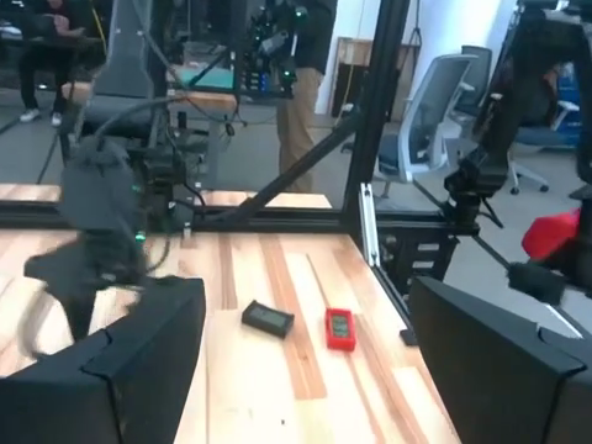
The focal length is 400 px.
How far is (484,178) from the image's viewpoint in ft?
2.624

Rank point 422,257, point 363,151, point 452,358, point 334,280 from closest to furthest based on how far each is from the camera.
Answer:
point 452,358
point 334,280
point 363,151
point 422,257

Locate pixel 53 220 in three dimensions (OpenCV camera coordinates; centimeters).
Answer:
(-43.6, -0.3, 69.3)

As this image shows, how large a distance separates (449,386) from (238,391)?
39.5 centimetres

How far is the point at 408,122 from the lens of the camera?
8.178 feet

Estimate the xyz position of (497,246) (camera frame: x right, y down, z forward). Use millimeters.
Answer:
(1410, 169, 2857)

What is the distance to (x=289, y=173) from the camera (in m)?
0.734

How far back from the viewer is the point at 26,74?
396.9 centimetres

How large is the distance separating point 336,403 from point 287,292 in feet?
0.666

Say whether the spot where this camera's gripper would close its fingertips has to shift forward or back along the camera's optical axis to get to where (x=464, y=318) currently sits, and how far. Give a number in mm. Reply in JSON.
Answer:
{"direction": "back", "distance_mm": 27}

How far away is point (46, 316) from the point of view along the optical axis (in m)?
0.493

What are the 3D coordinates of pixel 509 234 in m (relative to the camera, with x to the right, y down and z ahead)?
(1.583, 0.097, 3.027)

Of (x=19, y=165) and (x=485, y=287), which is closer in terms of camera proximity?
(x=485, y=287)

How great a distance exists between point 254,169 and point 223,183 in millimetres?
396

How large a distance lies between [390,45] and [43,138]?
12.436 feet

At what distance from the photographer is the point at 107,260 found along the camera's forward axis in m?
0.358

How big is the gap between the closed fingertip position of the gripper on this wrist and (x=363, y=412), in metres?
0.385

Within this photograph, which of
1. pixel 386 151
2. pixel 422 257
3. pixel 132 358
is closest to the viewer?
pixel 132 358

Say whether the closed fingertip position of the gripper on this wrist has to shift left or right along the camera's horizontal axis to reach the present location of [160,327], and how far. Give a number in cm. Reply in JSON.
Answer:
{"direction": "left", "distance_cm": 3.0}

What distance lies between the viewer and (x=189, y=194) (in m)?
0.809

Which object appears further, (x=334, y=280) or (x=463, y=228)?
(x=463, y=228)

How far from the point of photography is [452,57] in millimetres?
2328

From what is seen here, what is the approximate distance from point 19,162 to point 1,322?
10.230ft

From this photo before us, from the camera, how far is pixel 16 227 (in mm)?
676

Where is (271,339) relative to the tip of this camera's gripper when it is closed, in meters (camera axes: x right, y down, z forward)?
(-0.037, 0.133, 0.409)

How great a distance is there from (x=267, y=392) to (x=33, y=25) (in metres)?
4.668

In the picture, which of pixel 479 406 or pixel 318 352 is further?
pixel 318 352
